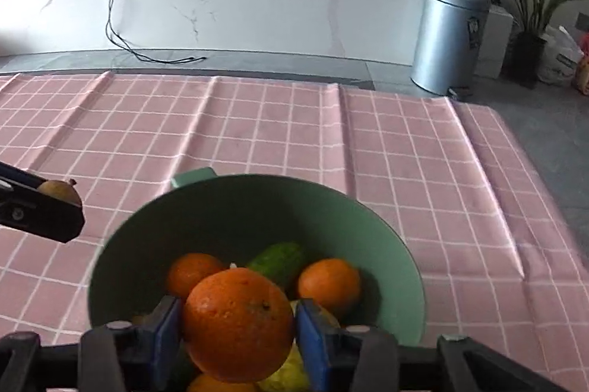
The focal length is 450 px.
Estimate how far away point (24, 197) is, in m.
0.16
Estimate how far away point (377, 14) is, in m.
1.60
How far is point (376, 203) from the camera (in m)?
0.43
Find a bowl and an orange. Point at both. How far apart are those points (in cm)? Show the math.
Bowl: at (231, 216), depth ≈ 33.2 cm
Orange: at (238, 317), depth ≈ 12.9 cm
Gap in the image plane ≈ 2.5 cm
Depth gap = 33.2 - 12.9 = 20.3 cm
Total distance = sqrt(gap in the image plane^2 + depth gap^2) = sqrt(2.5^2 + 20.3^2) = 20.5 cm
